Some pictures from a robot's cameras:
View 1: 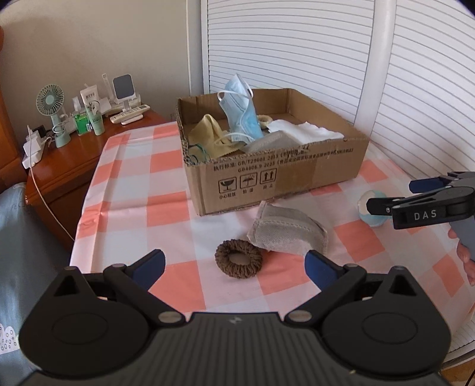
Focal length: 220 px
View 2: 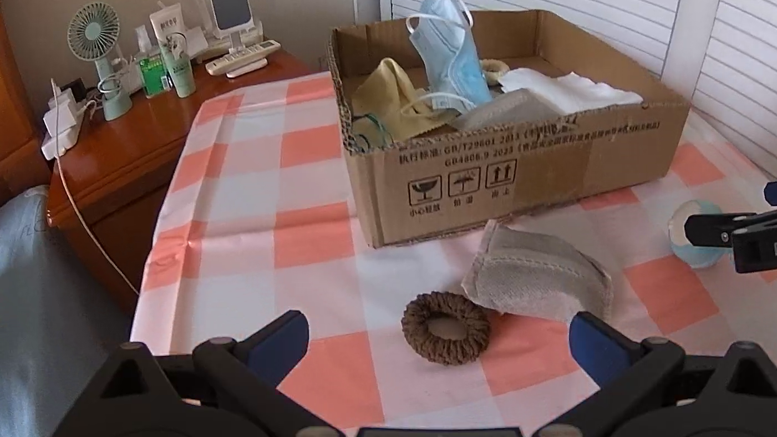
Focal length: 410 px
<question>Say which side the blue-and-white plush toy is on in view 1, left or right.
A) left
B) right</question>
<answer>B) right</answer>
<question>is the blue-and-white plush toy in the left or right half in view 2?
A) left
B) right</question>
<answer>B) right</answer>
